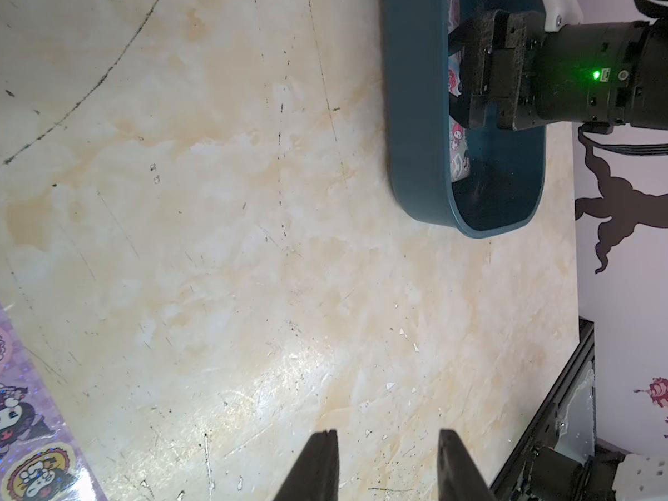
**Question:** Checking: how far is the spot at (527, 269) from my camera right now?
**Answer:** Roughly 478 mm

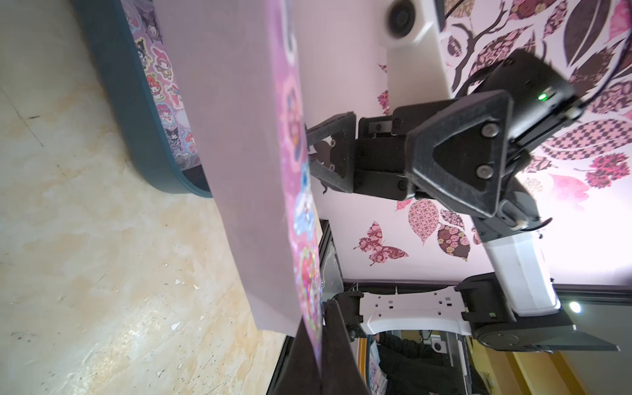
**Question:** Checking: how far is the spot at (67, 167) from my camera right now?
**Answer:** Roughly 173 mm

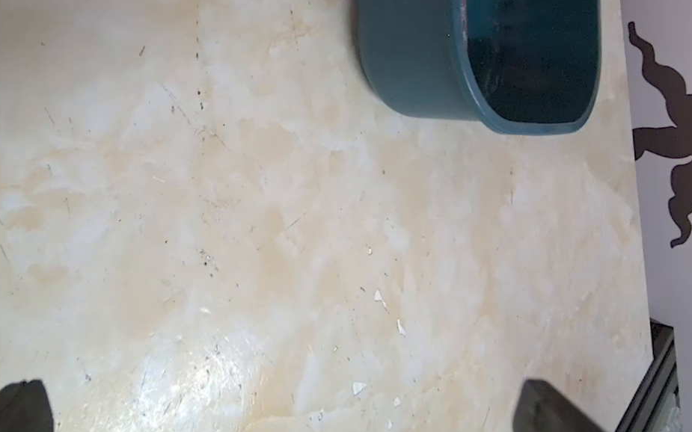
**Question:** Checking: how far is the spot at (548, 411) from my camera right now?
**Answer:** Roughly 97 mm

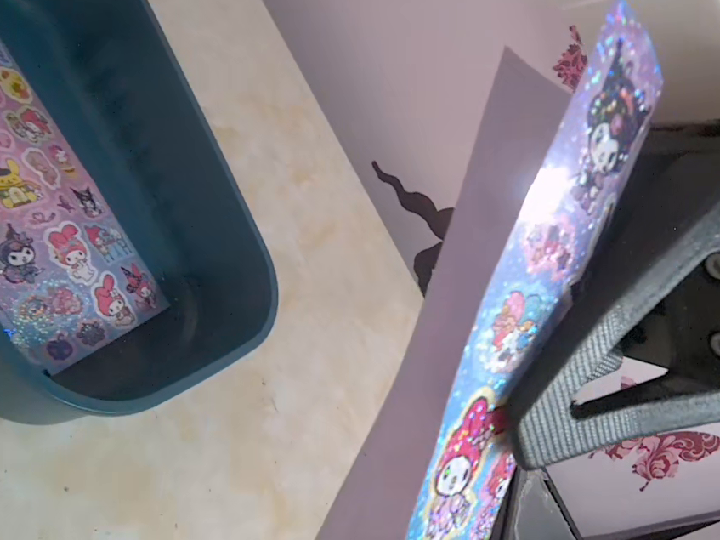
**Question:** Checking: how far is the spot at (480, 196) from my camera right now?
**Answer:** Roughly 114 mm

